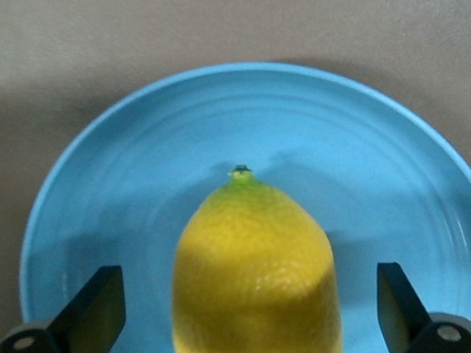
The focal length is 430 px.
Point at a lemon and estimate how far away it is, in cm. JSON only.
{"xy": [255, 278], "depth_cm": 13.3}
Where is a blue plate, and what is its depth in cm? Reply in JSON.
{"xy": [400, 178], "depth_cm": 17.2}
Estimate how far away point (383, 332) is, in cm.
14.0
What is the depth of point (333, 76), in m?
0.15
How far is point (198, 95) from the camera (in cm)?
17.1
